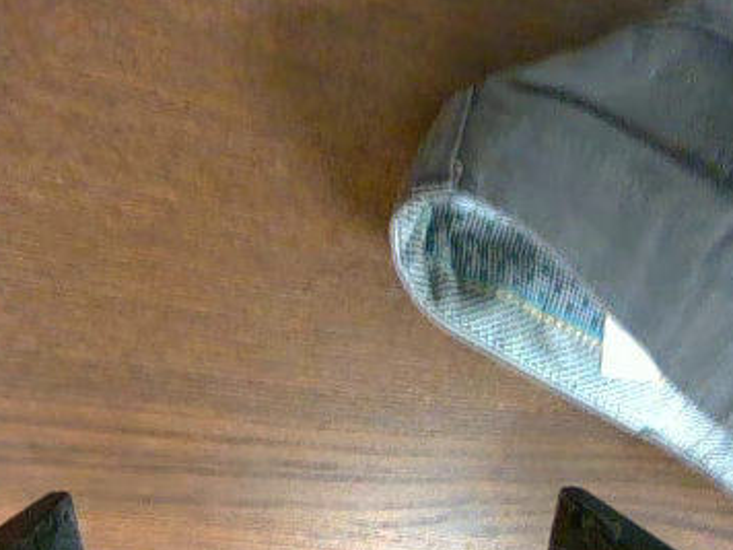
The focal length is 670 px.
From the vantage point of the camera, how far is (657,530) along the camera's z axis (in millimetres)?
270

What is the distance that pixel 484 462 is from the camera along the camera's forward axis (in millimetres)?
242

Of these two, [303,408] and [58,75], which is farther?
[303,408]

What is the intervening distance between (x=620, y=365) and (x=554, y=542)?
14.8 centimetres

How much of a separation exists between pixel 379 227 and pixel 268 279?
0.041 m

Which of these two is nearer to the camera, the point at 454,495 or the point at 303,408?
the point at 303,408

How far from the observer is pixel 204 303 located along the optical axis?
0.206 metres

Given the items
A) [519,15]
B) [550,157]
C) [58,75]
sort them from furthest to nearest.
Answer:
[519,15] > [550,157] > [58,75]

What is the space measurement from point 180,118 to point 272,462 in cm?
11.3

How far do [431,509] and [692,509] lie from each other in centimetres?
11.5

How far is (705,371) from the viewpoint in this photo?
253 mm

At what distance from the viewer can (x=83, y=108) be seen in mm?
190

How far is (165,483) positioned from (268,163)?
0.106 meters

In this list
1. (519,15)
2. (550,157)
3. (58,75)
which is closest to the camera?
(58,75)

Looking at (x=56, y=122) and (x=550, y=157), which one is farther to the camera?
(x=550, y=157)

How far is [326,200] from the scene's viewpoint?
0.706ft

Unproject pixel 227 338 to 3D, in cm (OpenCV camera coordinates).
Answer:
(-4.4, 2.0, 20.9)

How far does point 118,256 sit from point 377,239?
8.2 centimetres

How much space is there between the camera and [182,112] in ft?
0.653

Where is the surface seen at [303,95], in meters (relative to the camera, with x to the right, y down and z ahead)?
(-0.020, -0.056, 0.210)

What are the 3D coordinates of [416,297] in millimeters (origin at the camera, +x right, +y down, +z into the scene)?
(15, 7, 208)

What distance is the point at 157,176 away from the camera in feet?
0.651

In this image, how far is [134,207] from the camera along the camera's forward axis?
19.7cm
